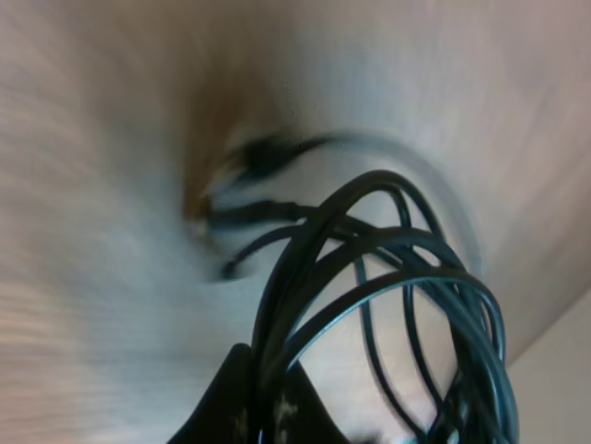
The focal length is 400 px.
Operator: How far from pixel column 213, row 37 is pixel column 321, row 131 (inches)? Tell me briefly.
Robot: Pixel column 321, row 131 and pixel column 213, row 37 sit about 2.4 in from each other.
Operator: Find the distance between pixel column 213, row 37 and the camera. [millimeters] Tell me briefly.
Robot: Along the camera's viewing axis, pixel column 213, row 37 is 115 mm out.
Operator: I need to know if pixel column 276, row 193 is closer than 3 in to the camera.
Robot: No.
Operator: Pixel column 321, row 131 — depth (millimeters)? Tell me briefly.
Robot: In camera coordinates, pixel column 321, row 131 has a depth of 161 mm.
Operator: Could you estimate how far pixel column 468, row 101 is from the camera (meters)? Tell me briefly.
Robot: Relative to the camera, pixel column 468, row 101 sits at a depth of 0.205 m.
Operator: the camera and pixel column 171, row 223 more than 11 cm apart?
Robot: Yes.
